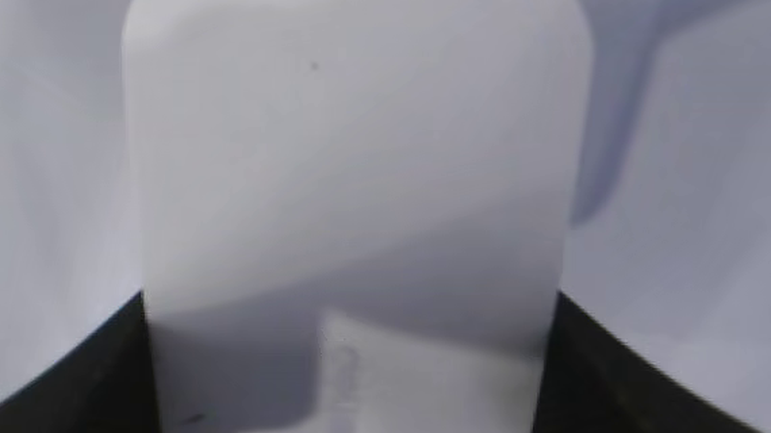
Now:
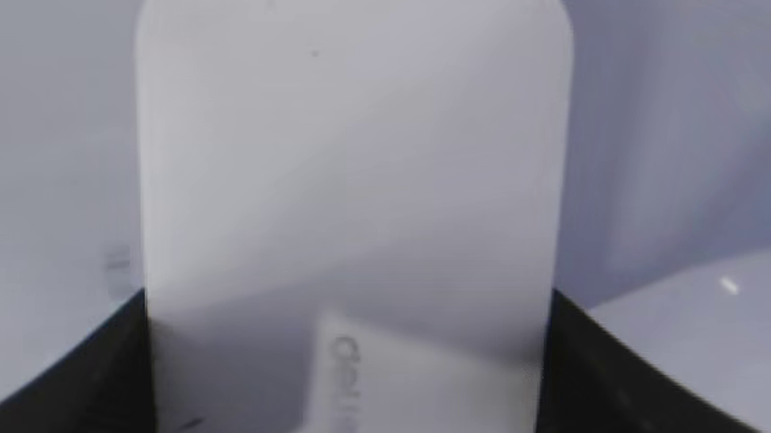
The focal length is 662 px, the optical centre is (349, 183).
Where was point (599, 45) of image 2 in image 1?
out of view
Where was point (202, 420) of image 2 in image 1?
moved
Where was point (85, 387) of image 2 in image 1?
on the gripper
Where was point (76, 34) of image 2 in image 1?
out of view
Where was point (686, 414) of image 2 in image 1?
on the gripper
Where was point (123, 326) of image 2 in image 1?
on the gripper
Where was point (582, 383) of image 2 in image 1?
on the gripper
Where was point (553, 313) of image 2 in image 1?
on the gripper
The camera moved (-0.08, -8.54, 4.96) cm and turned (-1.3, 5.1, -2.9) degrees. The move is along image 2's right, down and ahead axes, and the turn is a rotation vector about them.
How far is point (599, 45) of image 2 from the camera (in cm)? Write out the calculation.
In image 1: out of view, so can't triangulate
Depth by eye ≈ 12.6 cm
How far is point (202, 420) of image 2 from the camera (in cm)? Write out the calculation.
In image 1: it moved, so can't triangulate
Depth by eye ≈ 10.4 cm
